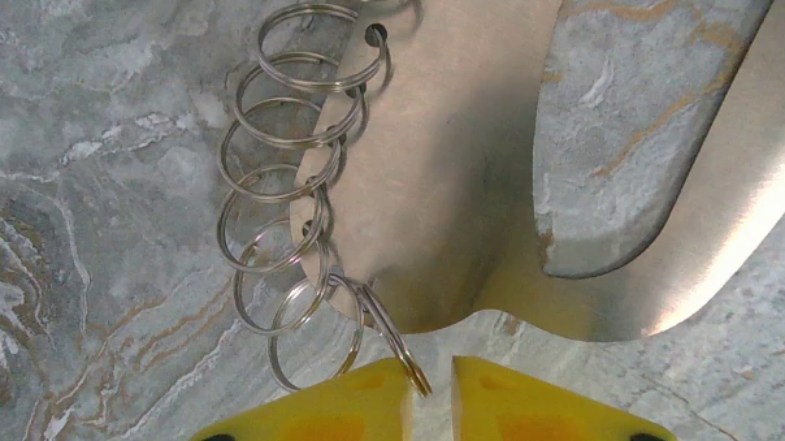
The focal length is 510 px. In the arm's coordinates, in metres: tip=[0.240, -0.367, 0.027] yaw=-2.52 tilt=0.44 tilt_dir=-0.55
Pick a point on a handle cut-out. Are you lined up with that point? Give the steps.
Handle cut-out: at (629, 103)
Going straight down, the gripper lands at: (436, 371)
Error right in the image ~ 0.035 m
Error up in the image ~ 0.051 m
Image right, in the arm's axes = (cos(yaw), sin(yaw)) = (cos(-2.52), sin(-2.52)) = (-0.813, -0.582)
Image up, in the arm's axes = (-sin(yaw), cos(yaw)) = (0.582, -0.813)
Move = error right * image right + error up * image up = 0.035 * (-0.813, -0.582) + 0.051 * (0.582, -0.813) = (0.001, -0.062) m
Goal = tip + move = (0.240, -0.367) + (0.001, -0.062) = (0.241, -0.429) m
Distance to move = sqrt(0.001**2 + (-0.062)**2) = 0.062 m
Lined up (within 0.02 m)? 0.062 >= 0.02, so no
